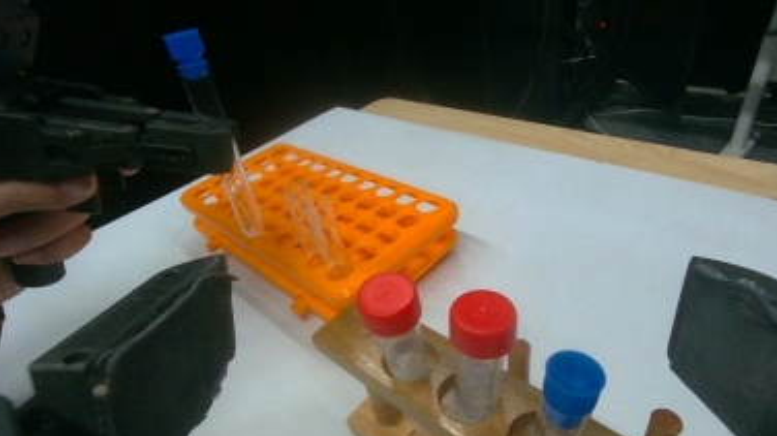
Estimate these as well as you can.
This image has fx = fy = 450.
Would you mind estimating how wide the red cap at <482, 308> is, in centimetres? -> Edge to edge, the red cap at <482, 308> spans 1.9cm.
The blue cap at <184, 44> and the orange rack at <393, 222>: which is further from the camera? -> Checking the blue cap at <184, 44> against the orange rack at <393, 222>, the farther from the camera turns out to be the orange rack.
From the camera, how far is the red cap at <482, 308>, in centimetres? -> The scene depth at the red cap at <482, 308> is 13.8cm.
